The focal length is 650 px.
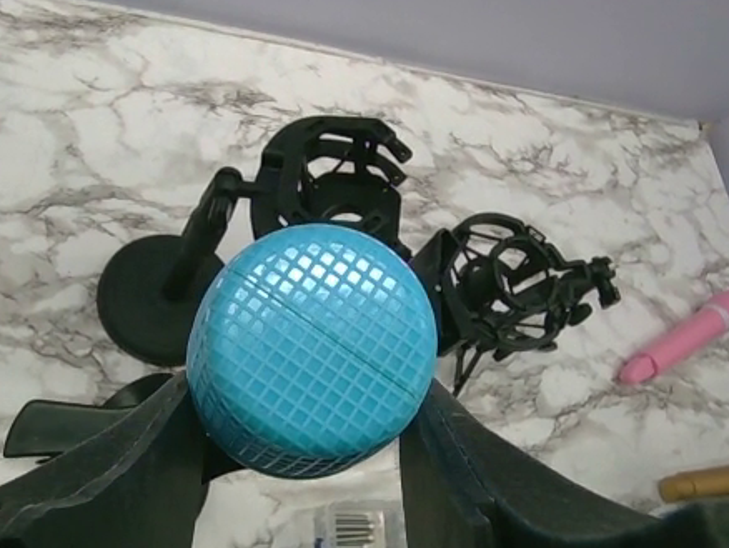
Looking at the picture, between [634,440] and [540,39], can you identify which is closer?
[634,440]

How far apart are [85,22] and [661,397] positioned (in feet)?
2.293

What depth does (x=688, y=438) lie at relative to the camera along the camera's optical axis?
71.5 cm

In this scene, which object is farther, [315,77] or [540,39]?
[540,39]

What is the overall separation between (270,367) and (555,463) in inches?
22.84

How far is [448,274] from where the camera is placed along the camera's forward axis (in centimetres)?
37.4

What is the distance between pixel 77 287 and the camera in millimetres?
493

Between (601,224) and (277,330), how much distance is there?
2.463ft

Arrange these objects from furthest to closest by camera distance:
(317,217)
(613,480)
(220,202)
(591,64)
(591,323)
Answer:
(591,64), (591,323), (613,480), (317,217), (220,202)

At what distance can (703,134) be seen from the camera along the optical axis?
3.188 feet

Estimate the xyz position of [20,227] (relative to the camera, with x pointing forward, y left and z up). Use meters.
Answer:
(0.492, 0.265, 0.036)

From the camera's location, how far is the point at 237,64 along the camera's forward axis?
2.129ft

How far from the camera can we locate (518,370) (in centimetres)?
64.9

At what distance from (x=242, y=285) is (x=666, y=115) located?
3.214 feet

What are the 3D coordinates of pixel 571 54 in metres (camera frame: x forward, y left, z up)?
(0.798, -0.246, 0.261)

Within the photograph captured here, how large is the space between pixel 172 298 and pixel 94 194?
11.4cm

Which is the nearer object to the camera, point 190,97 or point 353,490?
point 353,490

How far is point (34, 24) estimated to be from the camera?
56.8cm

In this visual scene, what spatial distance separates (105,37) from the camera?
594mm

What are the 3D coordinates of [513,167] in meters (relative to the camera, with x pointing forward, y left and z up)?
(0.765, -0.171, 0.122)

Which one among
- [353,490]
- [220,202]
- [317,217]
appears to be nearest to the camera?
[220,202]

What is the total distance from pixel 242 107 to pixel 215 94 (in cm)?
2.8

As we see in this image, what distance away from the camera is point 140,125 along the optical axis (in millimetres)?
574
